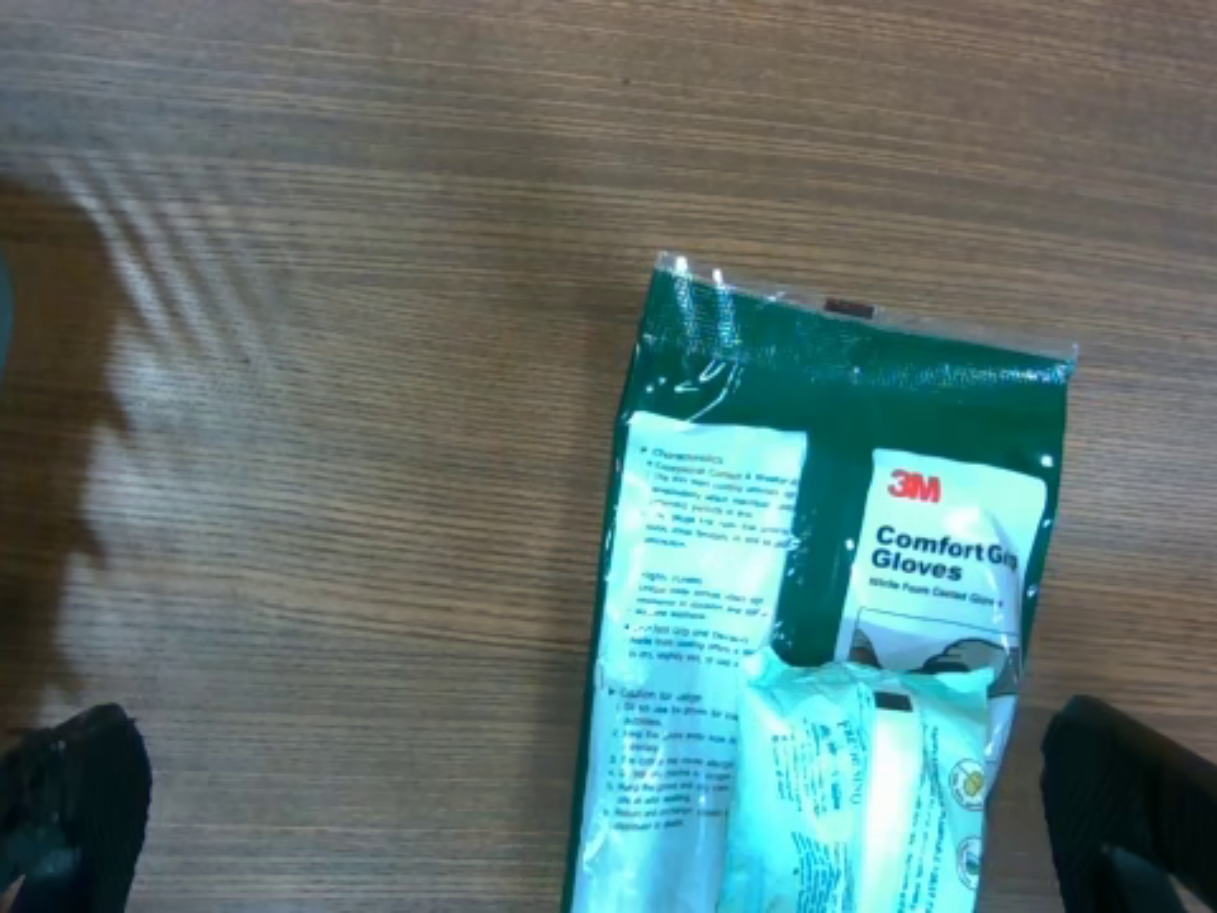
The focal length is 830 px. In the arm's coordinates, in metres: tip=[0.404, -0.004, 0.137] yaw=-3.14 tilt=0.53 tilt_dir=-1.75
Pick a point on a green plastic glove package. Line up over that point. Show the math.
Green plastic glove package: at (843, 434)
Spot straight below the gripper: (561, 605)
Offset right in the image: about 0.078 m
Offset up in the image: about 0.051 m
Image right, in the arm's axes = (cos(yaw), sin(yaw)) = (cos(-3.14), sin(-3.14)) = (-1.000, -0.002)
Image up, in the arm's axes = (-sin(yaw), cos(yaw)) = (0.002, -1.000)
Move = offset right * image right + offset up * image up = 0.078 * (-1.000, -0.002) + 0.051 * (0.002, -1.000) = (-0.078, -0.051) m
Target = tip + move = (0.404, -0.004) + (-0.078, -0.051) = (0.326, -0.055) m
Distance to move = sqrt((-0.078)^2 + (-0.051)^2) = 0.093 m
Lined up before moving (within 0.02 m)? 0.093 >= 0.02, so no
